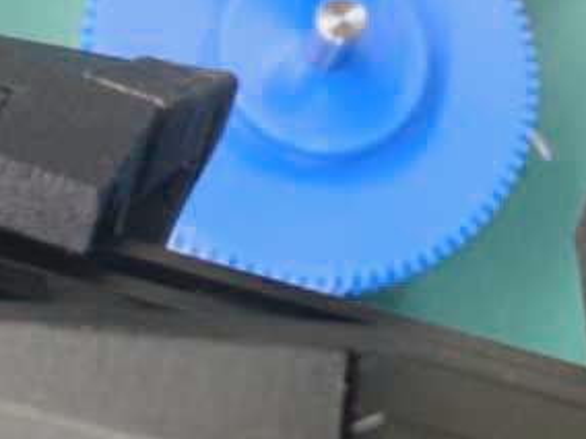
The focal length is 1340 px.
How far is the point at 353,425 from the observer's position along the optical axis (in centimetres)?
9.7

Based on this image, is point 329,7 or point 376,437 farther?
point 329,7

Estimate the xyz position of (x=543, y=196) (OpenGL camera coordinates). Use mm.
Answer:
(73, 7, -384)

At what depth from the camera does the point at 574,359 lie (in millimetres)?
378

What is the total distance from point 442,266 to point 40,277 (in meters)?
0.26

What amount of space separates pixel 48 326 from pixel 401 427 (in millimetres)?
27

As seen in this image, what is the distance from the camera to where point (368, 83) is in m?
0.33

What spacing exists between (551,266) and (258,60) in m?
0.11

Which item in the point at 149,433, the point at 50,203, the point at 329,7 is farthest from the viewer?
the point at 329,7

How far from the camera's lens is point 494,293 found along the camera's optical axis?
1.241 feet

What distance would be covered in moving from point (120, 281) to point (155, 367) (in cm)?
3.6

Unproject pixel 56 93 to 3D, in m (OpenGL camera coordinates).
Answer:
(-0.023, 0.012, -0.134)

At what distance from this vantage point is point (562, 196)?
0.39m

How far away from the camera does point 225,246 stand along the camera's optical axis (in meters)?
0.32

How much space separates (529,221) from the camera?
38.3 centimetres

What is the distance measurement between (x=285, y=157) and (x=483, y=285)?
82 millimetres

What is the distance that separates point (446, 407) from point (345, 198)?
0.768ft

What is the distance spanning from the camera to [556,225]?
1.257 feet

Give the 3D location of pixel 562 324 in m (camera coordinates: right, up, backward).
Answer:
(0.077, -0.030, -0.379)

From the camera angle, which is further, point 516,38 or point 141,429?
point 516,38

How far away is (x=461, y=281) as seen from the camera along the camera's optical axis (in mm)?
378

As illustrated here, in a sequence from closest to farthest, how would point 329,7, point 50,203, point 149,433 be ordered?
1. point 149,433
2. point 50,203
3. point 329,7

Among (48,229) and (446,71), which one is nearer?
(48,229)
